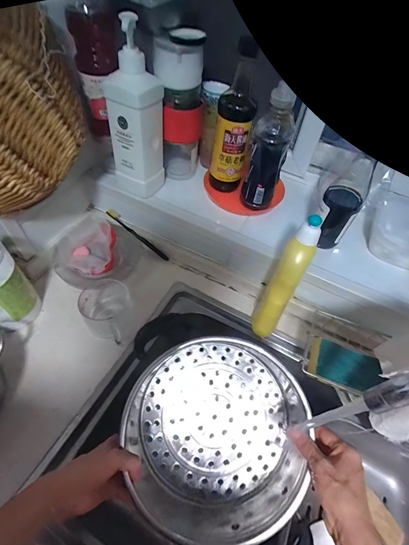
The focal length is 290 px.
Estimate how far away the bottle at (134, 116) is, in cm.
51.5
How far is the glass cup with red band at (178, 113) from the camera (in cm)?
58.0
